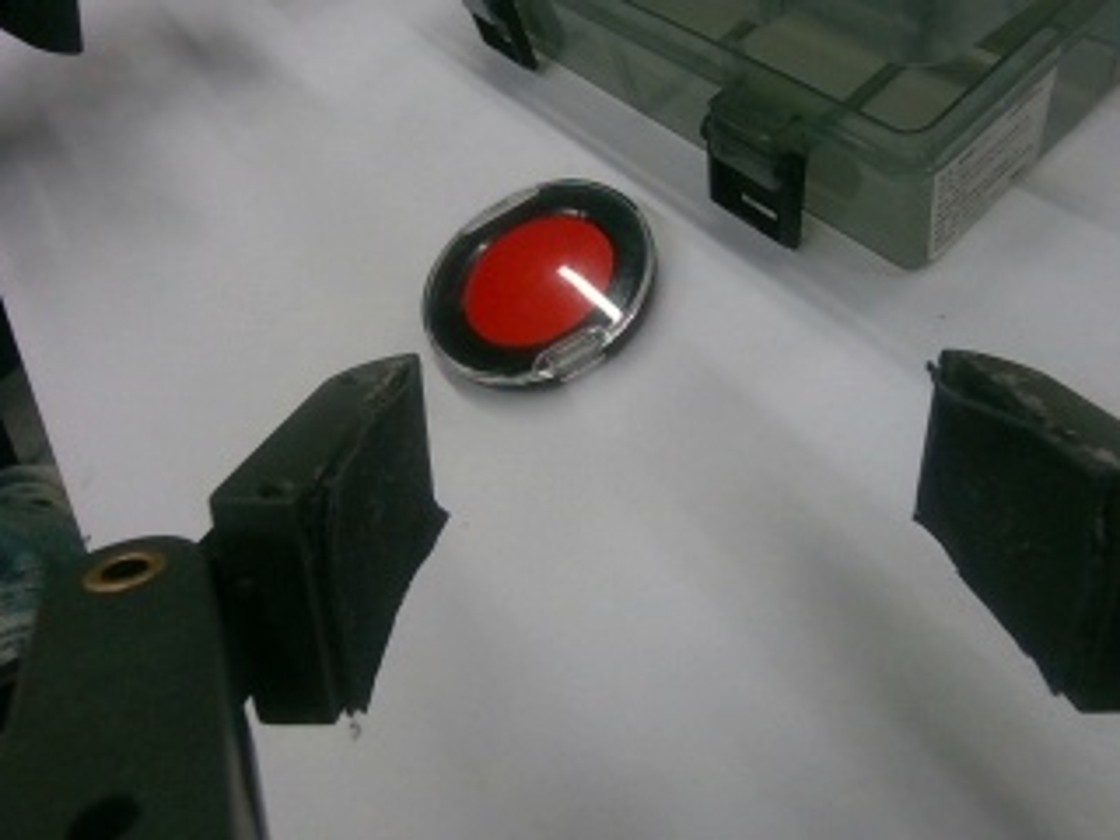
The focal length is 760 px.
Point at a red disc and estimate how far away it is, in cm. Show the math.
Location: (544, 271)
Endpoints: (467, 317), (611, 245)
Size in the image = √((611 − 467)² + (317 − 245)²) = 161 px
Actual size ≈ 4.0 cm
Depth = focal length × actual size ÷ size in the image = 760 × 4.0 ÷ 161 = 18.9 cm
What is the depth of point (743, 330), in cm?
17.3
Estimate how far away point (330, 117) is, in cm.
26.9
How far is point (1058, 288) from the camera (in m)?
0.155
